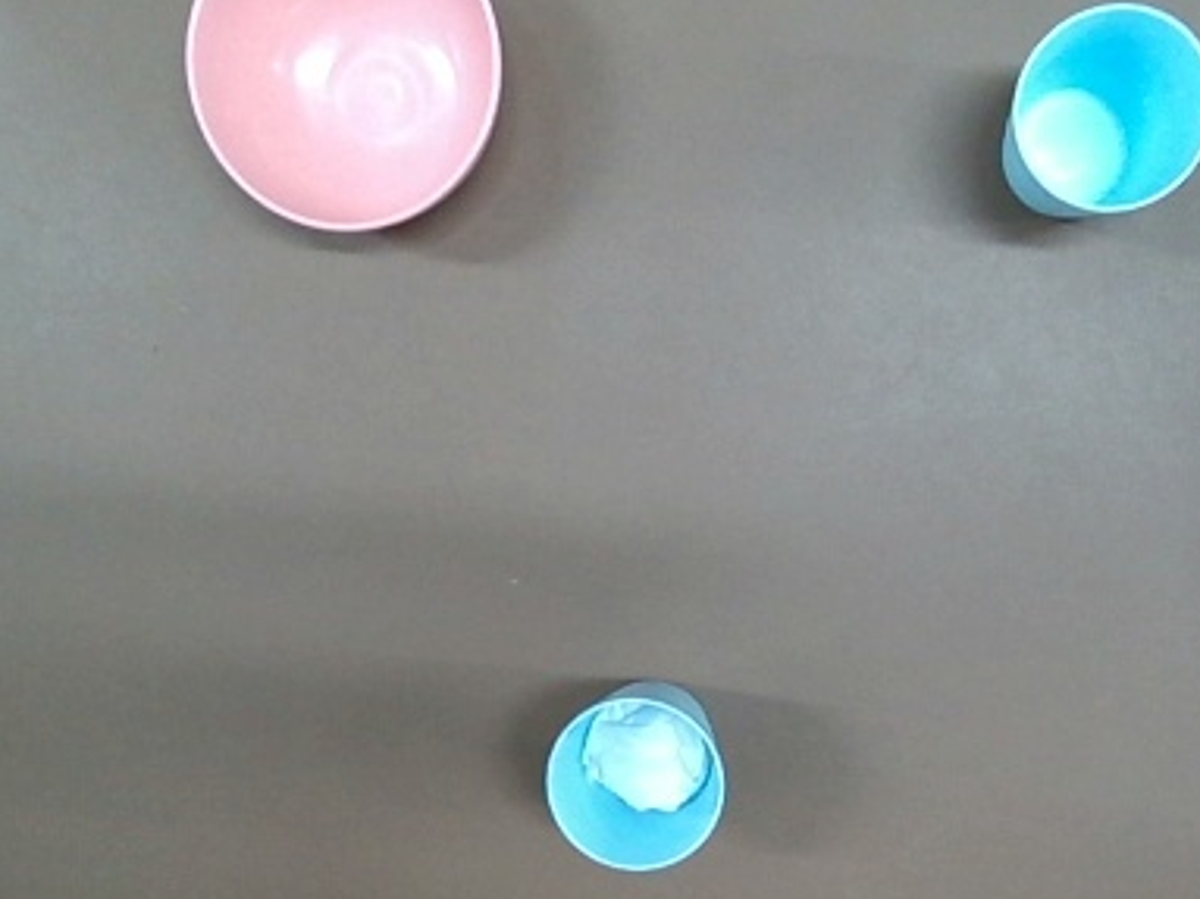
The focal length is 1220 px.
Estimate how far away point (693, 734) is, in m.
0.546
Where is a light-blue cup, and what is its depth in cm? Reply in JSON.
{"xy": [1113, 98], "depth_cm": 52.5}
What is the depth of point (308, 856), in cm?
61.9
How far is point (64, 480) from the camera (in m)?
0.594
